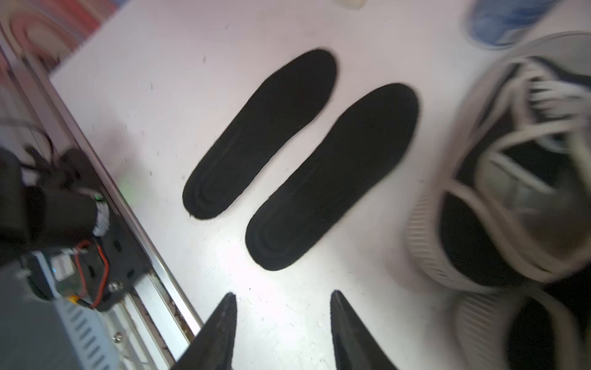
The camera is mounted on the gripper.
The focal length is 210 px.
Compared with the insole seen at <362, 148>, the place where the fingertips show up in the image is lower.
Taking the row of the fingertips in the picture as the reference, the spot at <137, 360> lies below it.
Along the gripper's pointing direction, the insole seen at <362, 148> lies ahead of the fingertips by 16.2cm.
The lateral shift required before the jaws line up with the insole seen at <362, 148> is 8.2cm to the right.
